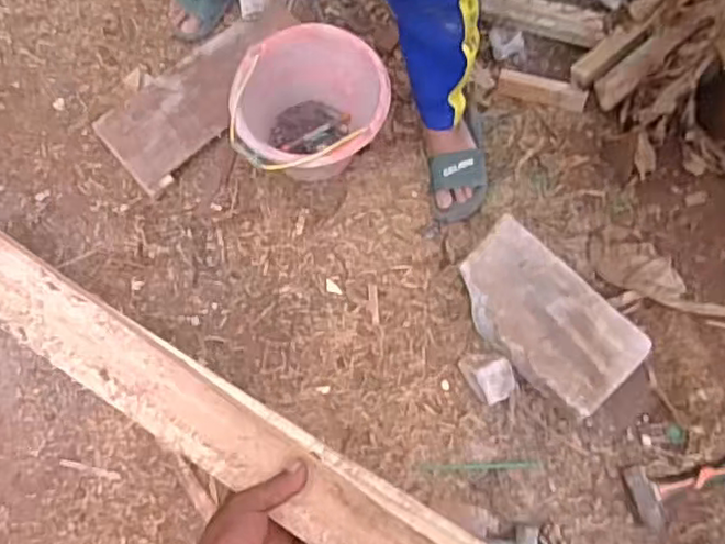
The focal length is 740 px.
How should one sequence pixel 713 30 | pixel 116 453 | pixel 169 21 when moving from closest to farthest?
pixel 713 30 < pixel 116 453 < pixel 169 21

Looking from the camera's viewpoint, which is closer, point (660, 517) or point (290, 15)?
point (660, 517)

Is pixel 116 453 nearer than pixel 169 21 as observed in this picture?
Yes

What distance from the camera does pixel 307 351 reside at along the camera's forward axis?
4.820ft

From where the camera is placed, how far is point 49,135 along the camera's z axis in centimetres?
160.5

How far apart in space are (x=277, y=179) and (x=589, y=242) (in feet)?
2.176

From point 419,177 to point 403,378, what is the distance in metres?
0.457

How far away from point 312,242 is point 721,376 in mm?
841

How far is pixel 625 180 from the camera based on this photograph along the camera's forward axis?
1585 mm

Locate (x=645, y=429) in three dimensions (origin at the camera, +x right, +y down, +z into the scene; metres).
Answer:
(0.532, 0.299, 1.455)

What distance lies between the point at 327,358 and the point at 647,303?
0.659 metres

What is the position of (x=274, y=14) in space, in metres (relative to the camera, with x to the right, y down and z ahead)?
(-0.213, -0.611, 1.754)

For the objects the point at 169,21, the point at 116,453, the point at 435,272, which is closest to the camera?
the point at 116,453

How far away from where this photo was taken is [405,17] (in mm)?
1281

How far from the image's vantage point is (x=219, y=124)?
1.580 metres

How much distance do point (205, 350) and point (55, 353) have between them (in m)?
0.904

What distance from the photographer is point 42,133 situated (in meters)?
1.608

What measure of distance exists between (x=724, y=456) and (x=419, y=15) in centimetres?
98.1

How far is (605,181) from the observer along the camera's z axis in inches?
63.19

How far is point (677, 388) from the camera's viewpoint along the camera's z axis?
1.482 meters

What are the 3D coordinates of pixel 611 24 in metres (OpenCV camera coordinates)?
(0.425, -0.427, 1.328)

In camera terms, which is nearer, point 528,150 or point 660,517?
point 660,517

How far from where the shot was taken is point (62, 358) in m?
0.560
